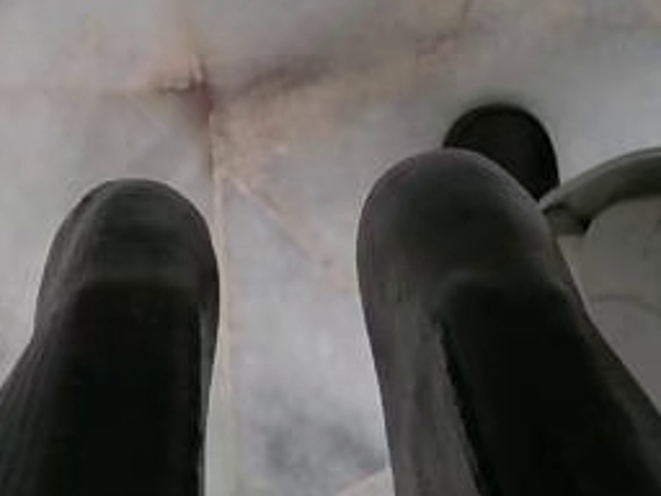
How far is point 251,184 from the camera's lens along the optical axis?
0.635m

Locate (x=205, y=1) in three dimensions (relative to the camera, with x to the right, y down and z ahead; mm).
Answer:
(-72, -142, 599)

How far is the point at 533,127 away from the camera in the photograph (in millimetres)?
619

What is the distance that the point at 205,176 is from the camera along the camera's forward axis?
2.077 feet

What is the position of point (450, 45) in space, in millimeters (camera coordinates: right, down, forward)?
(67, -116, 610)

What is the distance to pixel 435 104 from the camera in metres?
0.619

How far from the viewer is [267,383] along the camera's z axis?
0.677 m

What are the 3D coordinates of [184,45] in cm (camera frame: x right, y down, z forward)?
(-8.5, -11.8, 60.7)

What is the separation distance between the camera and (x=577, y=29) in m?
0.606

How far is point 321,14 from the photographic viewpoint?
60.3cm

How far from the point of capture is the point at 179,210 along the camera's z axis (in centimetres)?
9.9

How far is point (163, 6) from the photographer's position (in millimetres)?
599
